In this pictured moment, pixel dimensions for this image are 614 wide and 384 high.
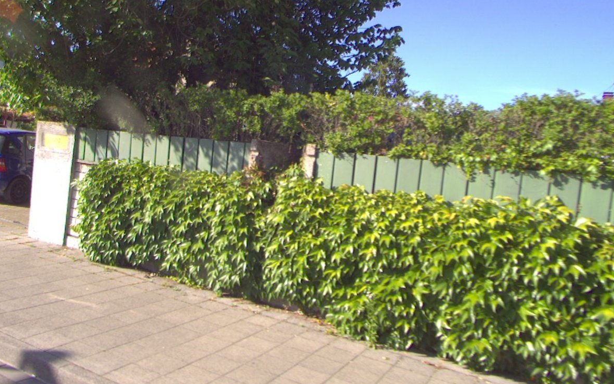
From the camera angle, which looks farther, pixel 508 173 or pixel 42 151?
pixel 42 151

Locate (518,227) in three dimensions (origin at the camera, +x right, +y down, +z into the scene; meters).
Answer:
(1.74, 0.28, 4.58)

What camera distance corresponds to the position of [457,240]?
463 cm

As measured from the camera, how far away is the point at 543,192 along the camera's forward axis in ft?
15.1

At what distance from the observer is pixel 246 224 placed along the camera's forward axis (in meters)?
5.46

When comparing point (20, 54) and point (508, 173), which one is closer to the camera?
point (508, 173)

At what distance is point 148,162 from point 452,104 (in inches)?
143

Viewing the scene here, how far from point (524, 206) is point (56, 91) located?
5.79m

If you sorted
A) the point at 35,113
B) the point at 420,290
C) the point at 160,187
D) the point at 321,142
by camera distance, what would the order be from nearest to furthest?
the point at 420,290, the point at 321,142, the point at 160,187, the point at 35,113

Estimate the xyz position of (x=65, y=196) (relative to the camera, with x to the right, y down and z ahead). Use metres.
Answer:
(-3.42, 0.07, 6.96)

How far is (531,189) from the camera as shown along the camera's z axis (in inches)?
183

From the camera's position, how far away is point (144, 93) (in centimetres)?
706

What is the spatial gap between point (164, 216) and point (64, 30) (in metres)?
2.89

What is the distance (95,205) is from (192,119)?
1.65 metres

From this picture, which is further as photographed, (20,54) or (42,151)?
(20,54)

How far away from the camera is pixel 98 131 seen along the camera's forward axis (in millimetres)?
6752

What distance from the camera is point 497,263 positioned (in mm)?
4487

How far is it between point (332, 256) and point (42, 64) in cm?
571

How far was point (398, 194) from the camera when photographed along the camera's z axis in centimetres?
511

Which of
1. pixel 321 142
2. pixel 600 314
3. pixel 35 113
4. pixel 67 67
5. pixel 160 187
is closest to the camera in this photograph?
pixel 600 314

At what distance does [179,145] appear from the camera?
6180 mm

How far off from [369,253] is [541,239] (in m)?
1.38

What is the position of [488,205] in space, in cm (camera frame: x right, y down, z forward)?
(152, 11, 462)
